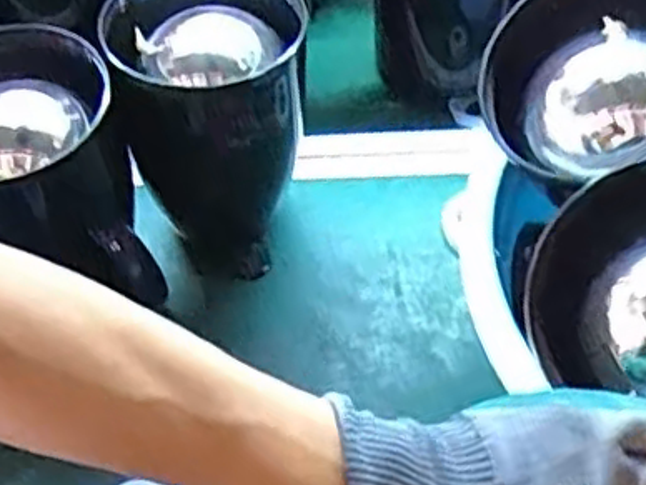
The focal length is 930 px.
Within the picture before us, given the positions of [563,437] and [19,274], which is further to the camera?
[563,437]

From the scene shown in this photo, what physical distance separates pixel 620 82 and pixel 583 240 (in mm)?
110

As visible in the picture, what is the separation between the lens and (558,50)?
0.505 metres

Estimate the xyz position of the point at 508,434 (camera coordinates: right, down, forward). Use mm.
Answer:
(75, 77, 385)

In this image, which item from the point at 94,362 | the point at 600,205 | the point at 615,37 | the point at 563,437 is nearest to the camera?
the point at 94,362

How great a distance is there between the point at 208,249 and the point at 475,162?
21.9 cm

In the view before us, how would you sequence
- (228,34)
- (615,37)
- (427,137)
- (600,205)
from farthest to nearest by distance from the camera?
(427,137) → (228,34) → (615,37) → (600,205)

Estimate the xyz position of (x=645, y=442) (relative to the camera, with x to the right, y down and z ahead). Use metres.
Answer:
(0.123, 0.076, 0.370)

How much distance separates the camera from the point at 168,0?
0.619 metres

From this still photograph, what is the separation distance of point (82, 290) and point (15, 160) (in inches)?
9.57

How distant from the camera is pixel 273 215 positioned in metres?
0.692

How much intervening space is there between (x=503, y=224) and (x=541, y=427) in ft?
0.615

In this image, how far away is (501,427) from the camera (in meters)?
0.387

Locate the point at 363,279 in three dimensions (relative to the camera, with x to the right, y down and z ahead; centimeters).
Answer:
(2.9, 2.6, 67.4)

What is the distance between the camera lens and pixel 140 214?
750 millimetres

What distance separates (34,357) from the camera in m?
0.324

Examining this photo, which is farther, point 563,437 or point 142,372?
point 563,437

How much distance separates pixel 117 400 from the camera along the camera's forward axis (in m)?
0.340

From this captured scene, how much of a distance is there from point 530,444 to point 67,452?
18.3cm

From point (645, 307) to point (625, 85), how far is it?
0.132m

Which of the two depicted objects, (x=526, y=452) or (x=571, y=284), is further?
(x=571, y=284)

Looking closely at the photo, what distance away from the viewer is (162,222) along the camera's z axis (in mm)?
769

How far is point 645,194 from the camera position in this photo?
43.5cm
